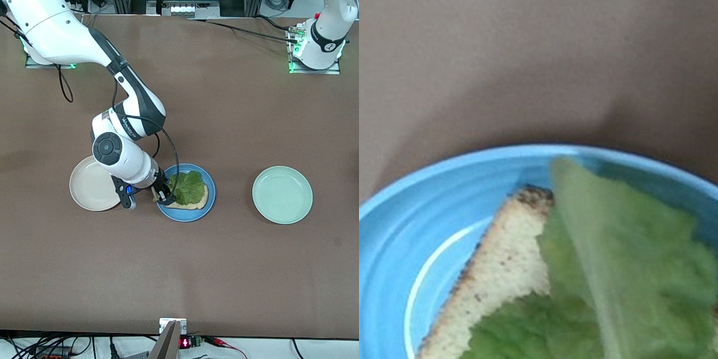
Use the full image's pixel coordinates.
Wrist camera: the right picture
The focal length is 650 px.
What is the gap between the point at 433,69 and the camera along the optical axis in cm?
21.7

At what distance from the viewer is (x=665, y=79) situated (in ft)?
0.655

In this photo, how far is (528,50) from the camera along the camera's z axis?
0.206 meters

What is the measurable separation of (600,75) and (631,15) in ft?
0.070

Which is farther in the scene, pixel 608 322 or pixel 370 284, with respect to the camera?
pixel 370 284

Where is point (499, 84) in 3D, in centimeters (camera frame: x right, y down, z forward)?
(-1.2, -3.1, 21.3)

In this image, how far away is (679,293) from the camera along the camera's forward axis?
20.0 centimetres

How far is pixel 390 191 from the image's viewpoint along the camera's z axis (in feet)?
0.676

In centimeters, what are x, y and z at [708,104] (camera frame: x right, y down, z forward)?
(5.4, -2.4, 19.9)

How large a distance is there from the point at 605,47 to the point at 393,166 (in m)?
0.088

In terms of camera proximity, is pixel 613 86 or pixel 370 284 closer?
pixel 613 86

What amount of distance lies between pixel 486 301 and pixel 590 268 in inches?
1.92

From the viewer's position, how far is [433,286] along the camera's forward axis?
0.241m

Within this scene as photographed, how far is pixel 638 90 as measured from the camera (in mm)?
203

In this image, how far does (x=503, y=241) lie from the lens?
0.720ft

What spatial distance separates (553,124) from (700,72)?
5.1 cm

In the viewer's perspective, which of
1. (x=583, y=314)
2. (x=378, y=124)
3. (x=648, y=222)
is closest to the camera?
(x=648, y=222)
